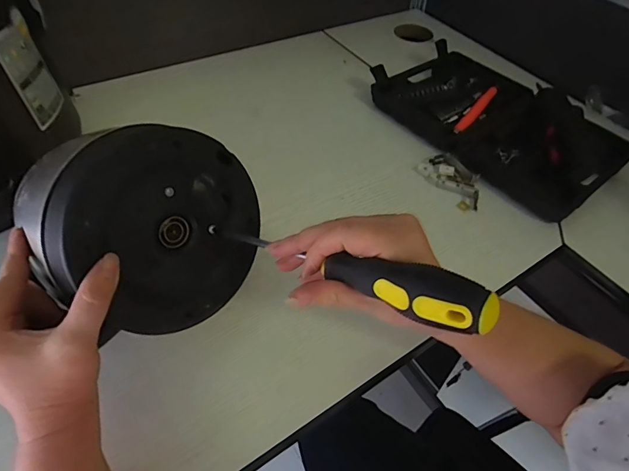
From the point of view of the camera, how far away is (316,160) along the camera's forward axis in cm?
54.0

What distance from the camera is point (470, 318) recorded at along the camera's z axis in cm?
18.9

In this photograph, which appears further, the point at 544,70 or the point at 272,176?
the point at 544,70

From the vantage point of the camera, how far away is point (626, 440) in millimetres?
252

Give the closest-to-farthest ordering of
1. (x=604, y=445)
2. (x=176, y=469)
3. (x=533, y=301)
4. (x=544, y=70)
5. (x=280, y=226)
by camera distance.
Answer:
(x=604, y=445) → (x=176, y=469) → (x=280, y=226) → (x=533, y=301) → (x=544, y=70)

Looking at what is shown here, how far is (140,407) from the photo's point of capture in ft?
1.129

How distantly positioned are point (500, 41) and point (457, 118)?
1.054 feet

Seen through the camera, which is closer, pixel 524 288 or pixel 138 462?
pixel 138 462

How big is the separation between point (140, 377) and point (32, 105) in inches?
11.10

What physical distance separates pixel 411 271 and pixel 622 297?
0.350 metres

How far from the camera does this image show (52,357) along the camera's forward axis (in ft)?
0.836

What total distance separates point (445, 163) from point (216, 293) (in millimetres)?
347

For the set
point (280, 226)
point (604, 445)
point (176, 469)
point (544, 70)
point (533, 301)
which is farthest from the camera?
point (544, 70)

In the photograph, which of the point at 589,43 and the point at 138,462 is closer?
the point at 138,462

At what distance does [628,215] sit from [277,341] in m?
0.458

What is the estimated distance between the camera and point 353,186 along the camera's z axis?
0.516 metres

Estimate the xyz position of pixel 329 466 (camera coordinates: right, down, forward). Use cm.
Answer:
(2.3, 33.2, 58.4)

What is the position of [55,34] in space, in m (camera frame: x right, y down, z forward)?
(-0.452, -0.354, 0.760)

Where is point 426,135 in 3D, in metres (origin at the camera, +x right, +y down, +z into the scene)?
(0.161, -0.144, 0.570)

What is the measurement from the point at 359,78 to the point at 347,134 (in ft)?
0.538

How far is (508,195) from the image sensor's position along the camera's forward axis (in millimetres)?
504

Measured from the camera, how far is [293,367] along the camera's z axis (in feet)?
1.209

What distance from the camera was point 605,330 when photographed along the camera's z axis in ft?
1.538
